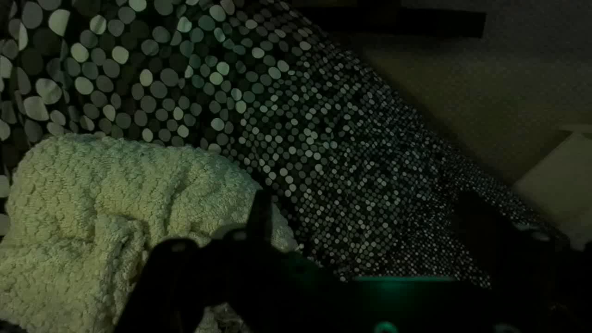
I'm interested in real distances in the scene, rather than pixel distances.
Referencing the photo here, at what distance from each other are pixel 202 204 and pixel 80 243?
0.172m

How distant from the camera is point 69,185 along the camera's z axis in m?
0.475

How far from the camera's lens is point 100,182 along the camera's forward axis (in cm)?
48.0

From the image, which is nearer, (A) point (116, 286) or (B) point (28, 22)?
(A) point (116, 286)

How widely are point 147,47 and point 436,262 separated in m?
0.607

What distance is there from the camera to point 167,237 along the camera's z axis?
0.439 m

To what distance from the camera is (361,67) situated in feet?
2.290

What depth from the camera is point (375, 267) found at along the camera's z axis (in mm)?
560

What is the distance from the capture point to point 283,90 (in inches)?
23.54

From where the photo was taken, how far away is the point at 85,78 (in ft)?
1.961

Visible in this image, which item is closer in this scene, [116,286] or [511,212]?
[116,286]

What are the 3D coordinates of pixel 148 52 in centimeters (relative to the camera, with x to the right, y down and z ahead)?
(-25.7, -19.8, 58.2)

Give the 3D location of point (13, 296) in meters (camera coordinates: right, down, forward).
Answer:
(-0.361, 0.163, 0.431)

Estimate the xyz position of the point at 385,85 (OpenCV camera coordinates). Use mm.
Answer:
(182, -171, 708)

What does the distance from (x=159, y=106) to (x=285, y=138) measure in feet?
0.743

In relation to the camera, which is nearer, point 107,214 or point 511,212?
point 107,214

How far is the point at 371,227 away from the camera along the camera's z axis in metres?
0.568

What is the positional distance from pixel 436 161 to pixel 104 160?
1.857 feet

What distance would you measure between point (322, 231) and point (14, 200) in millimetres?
453

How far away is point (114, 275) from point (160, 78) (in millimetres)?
330

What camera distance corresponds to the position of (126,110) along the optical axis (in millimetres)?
607
